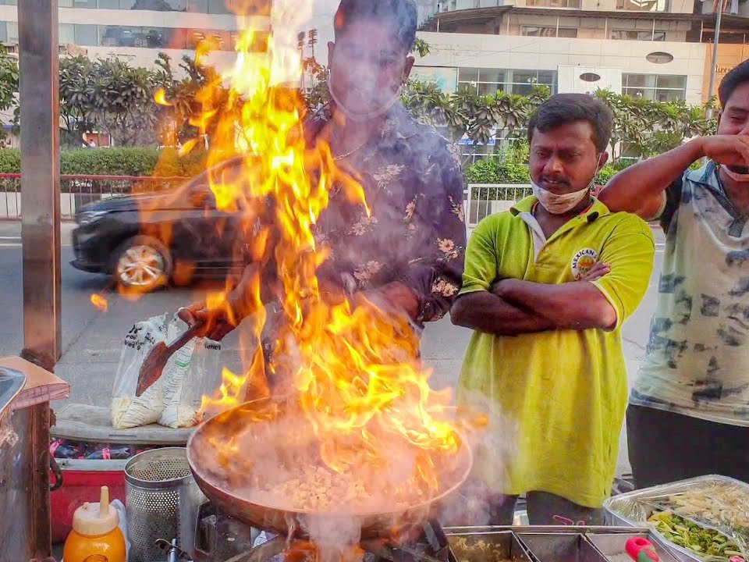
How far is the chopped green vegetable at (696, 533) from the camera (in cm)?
235.2
